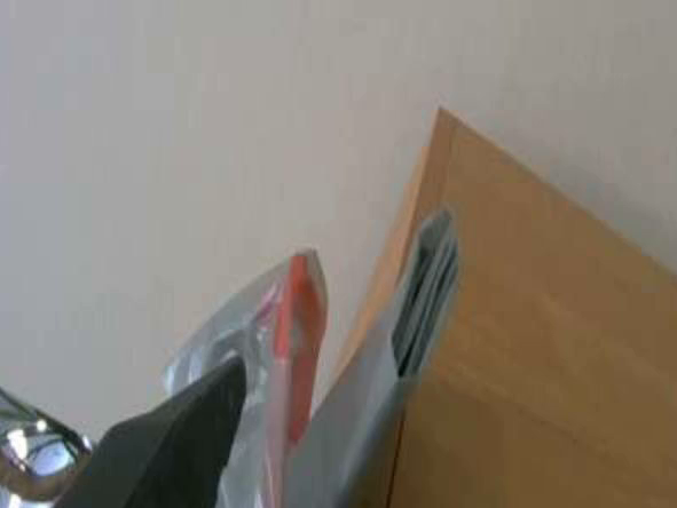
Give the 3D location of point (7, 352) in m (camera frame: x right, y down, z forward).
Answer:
(-0.350, 0.081, 0.646)

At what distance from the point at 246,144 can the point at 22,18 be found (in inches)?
7.75

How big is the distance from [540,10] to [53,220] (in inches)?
18.10

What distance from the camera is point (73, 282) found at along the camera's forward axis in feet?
1.93

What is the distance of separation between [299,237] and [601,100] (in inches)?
10.42

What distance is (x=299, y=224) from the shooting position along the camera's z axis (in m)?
0.50

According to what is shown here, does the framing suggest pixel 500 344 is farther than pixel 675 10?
No

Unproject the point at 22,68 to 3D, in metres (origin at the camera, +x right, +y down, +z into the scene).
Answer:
(-0.265, -0.117, 0.523)

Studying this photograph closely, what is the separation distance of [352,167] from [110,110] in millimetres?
212

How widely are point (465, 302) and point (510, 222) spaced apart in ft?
0.32

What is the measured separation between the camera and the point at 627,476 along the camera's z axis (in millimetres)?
215

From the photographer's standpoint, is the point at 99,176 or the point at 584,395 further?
the point at 99,176

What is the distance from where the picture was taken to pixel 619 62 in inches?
15.30

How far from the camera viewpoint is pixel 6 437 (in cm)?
124.0

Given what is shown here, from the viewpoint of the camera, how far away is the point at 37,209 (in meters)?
0.57

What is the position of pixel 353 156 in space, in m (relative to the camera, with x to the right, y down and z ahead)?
(0.014, -0.060, 0.467)

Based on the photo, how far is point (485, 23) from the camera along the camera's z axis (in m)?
0.41

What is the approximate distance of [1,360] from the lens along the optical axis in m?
0.65

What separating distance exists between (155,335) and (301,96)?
250 millimetres

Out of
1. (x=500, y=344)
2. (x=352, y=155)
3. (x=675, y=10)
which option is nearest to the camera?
(x=500, y=344)

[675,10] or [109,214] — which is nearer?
[675,10]

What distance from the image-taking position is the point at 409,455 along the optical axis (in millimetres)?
180

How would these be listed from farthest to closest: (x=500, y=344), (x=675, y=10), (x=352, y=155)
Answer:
(x=352, y=155)
(x=675, y=10)
(x=500, y=344)
